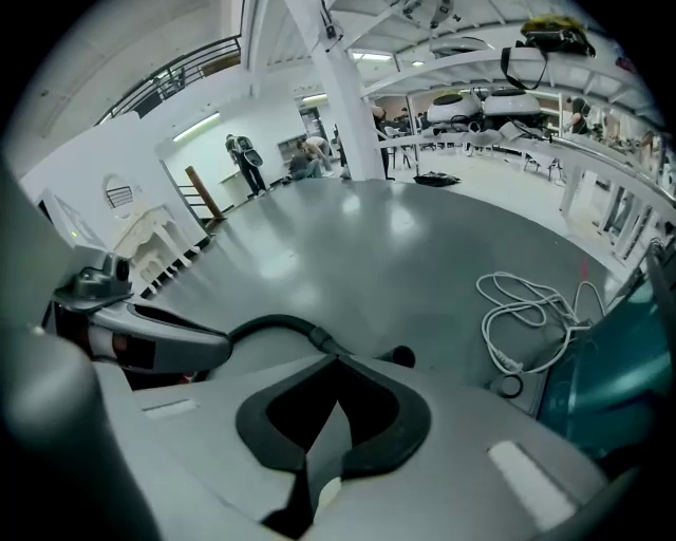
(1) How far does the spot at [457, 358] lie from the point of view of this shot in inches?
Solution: 10.8 in
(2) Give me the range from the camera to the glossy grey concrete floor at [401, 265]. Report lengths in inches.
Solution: 20.1 in
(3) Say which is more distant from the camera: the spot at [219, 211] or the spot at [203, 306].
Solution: the spot at [219, 211]
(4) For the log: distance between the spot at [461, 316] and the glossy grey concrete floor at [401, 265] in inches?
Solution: 9.5 in
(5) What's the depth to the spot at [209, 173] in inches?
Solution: 111.2 in
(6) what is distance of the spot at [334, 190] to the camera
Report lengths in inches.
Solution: 55.7 in
